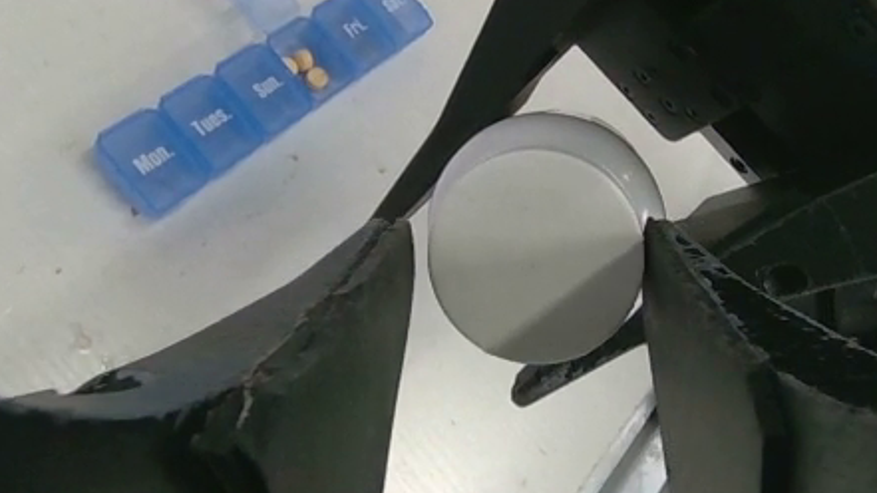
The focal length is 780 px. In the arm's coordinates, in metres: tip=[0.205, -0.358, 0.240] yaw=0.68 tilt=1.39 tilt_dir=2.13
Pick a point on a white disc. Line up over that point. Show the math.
White disc: pixel (543, 203)
Going straight down, the gripper lands at: (524, 235)
Gap right in the image ≈ -0.005 m (measured parallel to the ground, though from here the point appears right of the landing spot)
Gap up in the image ≈ 0.000 m
Image right, in the arm's axes = (cos(yaw), sin(yaw)) = (cos(0.68), sin(0.68)) = (0.778, 0.629)
Image up, in the arm's axes = (-sin(yaw), cos(yaw)) = (-0.629, 0.778)
Move = gap right × image right + gap up × image up = -0.005 × (0.778, 0.629) + 0.000 × (-0.629, 0.778) = (-0.004, -0.003) m
Goal = tip + move = (0.205, -0.358) + (-0.004, -0.003) = (0.201, -0.361) m
Distance to move = √((-0.004)² + (-0.003)²) = 0.005 m
Lined up before moving (within 0.02 m)? 0.005 < 0.02, so yes
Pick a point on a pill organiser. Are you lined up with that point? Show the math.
Pill organiser: pixel (215, 118)
Going straight down, the gripper lands at: (524, 235)
Gap right in the image ≈ -0.031 m
Gap up in the image ≈ 0.102 m
Image right, in the arm's axes = (cos(yaw), sin(yaw)) = (cos(0.68), sin(0.68)) = (0.778, 0.629)
Image up, in the arm's axes = (-sin(yaw), cos(yaw)) = (-0.629, 0.778)
Move = gap right × image right + gap up × image up = -0.031 × (0.778, 0.629) + 0.102 × (-0.629, 0.778) = (-0.088, 0.060) m
Goal = tip + move = (0.205, -0.358) + (-0.088, 0.060) = (0.117, -0.298) m
Distance to move = √((-0.088)² + 0.060²) = 0.107 m
Lined up (within 0.02 m)? 0.107 ≥ 0.02, so no
